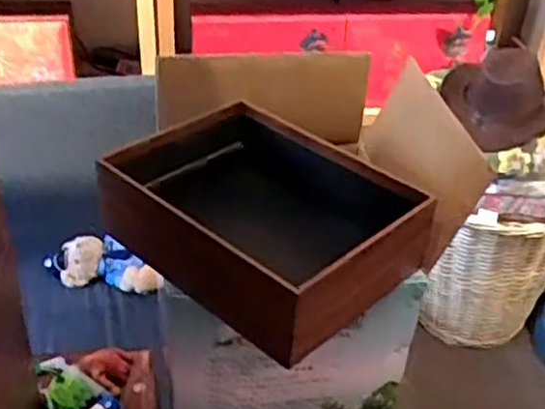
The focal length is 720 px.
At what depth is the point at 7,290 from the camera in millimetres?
1003

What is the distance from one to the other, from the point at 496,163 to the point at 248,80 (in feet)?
2.183

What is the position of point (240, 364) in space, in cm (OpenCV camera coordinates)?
(-4.2, 20.5, 92.1)

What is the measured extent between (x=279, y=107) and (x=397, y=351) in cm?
43.0

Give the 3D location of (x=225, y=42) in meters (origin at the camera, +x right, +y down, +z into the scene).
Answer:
(-0.124, -0.428, 1.908)

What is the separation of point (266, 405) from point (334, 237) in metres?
0.262

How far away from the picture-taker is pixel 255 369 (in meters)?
0.931

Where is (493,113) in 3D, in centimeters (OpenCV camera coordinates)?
(47.1, -19.3, 154.1)

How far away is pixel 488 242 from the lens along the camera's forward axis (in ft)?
5.162

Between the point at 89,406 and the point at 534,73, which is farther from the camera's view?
the point at 534,73

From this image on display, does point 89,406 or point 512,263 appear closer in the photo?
point 89,406

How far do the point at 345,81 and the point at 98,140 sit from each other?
88.7 cm

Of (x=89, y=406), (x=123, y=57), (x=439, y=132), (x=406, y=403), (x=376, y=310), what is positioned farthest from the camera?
(x=123, y=57)

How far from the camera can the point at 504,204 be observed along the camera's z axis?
4.953ft

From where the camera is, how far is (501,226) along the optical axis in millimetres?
1535

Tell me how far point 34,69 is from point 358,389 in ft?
4.242

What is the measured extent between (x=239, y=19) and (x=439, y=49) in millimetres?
542

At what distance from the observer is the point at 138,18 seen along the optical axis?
1.911 meters

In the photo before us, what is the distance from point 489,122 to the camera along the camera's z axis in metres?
1.564

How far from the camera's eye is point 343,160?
0.924 metres

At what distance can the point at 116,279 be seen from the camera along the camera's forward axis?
5.822 ft

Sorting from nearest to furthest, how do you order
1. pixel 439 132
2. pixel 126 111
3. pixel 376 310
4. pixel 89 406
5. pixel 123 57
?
pixel 376 310 → pixel 439 132 → pixel 89 406 → pixel 126 111 → pixel 123 57

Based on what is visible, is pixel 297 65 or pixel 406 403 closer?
pixel 297 65
